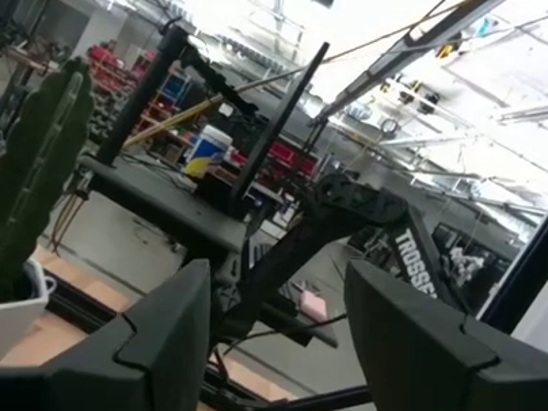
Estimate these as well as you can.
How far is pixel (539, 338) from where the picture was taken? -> 3426 millimetres
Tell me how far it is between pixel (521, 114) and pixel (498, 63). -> 461 millimetres
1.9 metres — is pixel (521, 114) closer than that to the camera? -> no
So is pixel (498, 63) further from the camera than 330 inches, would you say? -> no
